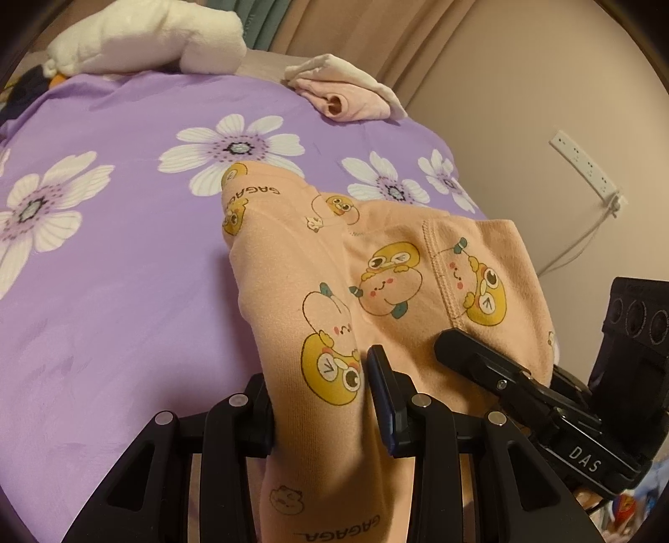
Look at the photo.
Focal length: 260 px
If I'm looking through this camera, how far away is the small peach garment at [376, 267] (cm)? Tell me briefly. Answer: About 14.1 centimetres from the camera.
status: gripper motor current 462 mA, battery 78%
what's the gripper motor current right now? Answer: the gripper motor current is 462 mA.
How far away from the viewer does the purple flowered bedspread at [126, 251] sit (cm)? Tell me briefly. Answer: Close to 17.8 centimetres.
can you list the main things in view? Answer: there's a peach cartoon-print cloth held by black grippers, a purple flowered bedspread, a fluffy white bundle, a folded pink and white cloth, curtains and a white power strip on the wall.
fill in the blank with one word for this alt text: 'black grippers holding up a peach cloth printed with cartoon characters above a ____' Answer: bed
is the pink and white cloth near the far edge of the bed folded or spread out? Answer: it's folded up in a small pile.
